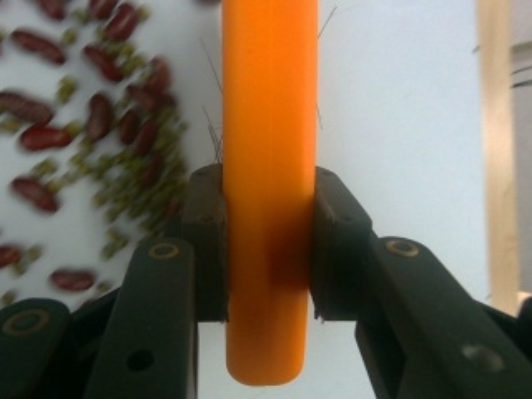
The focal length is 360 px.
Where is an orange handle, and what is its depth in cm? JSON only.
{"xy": [270, 27], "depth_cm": 6.8}
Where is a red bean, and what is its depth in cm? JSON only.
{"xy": [30, 40], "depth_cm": 12.1}
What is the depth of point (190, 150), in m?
0.154
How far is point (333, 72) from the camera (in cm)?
19.4
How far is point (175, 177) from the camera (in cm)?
15.1
